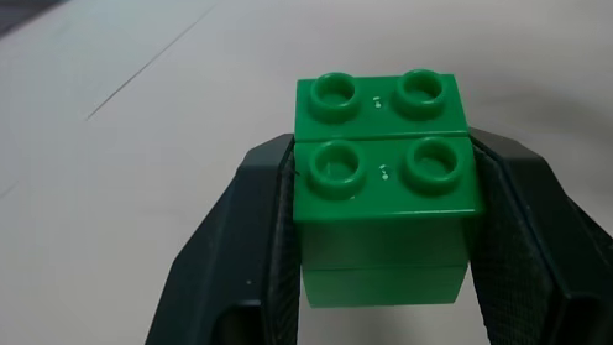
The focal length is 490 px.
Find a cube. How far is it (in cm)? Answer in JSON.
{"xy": [382, 188], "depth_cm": 7.8}
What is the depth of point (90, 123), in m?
0.250
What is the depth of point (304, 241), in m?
0.080
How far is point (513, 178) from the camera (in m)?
0.071
